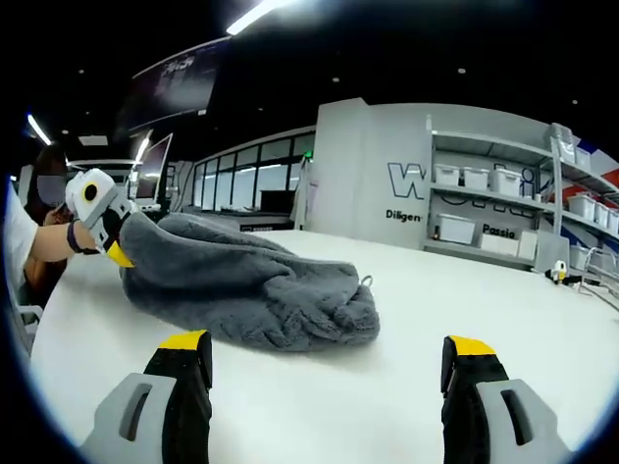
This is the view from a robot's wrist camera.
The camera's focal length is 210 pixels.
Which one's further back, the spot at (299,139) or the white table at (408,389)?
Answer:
I'd go with the spot at (299,139).
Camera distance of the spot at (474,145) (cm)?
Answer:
The camera is 154.9 cm from the spot at (474,145).
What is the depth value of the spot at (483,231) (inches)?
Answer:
Close to 72.0 in.
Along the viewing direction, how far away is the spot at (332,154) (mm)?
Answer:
I'd estimate 2799 mm.
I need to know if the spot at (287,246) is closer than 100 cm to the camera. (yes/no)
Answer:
Yes
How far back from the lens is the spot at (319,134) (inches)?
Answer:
The depth is 113.4 in.
